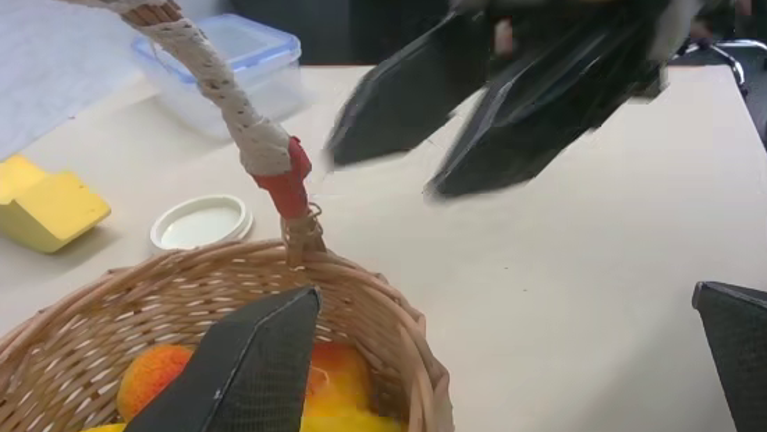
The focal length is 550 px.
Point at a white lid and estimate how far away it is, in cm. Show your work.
Location: (202, 219)
Endpoints: (151, 232), (251, 212)
Size in the image = sqrt((251 - 151)^2 + (232 - 212)^2) = 102 px
Physical size ≈ 8.8 cm
Distance = focal length * physical size / size in the image = 550 * 8.8 / 102 = 47.5 cm
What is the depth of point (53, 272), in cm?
45.6
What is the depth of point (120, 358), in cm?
29.2
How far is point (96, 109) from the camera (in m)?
0.736
